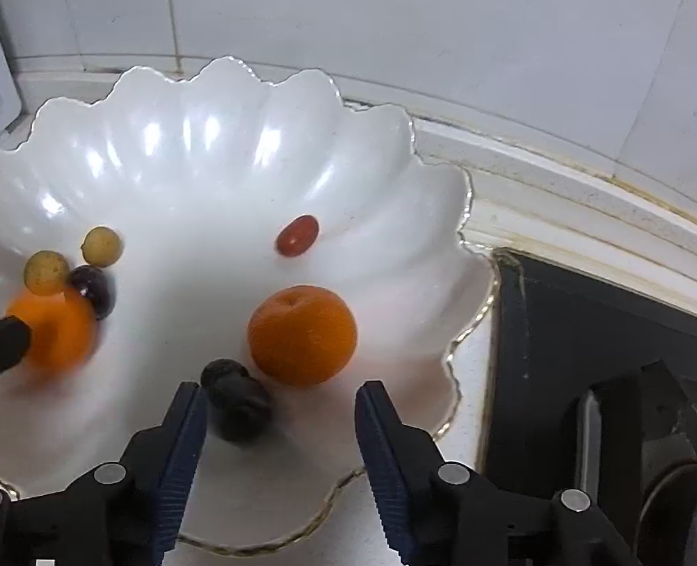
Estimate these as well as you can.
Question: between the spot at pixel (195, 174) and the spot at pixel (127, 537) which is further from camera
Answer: spot at pixel (195, 174)

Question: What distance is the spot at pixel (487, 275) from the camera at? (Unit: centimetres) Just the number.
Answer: 16.6

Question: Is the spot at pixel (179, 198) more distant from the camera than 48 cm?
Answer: No

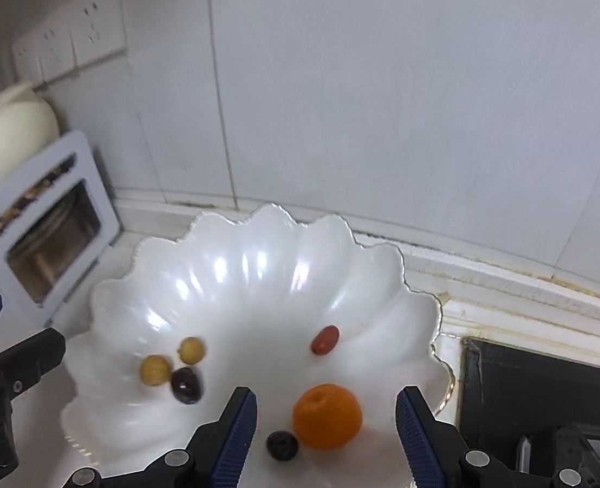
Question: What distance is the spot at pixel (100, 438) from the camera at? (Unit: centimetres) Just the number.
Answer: 17.1

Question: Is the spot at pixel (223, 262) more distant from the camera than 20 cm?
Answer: Yes

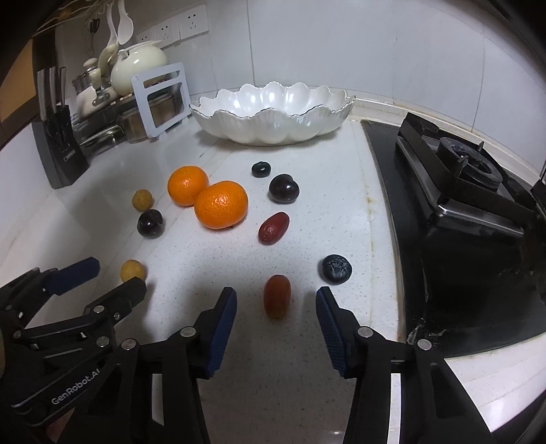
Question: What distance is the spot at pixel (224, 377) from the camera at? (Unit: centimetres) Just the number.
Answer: 10.3

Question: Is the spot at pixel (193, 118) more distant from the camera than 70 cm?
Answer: No

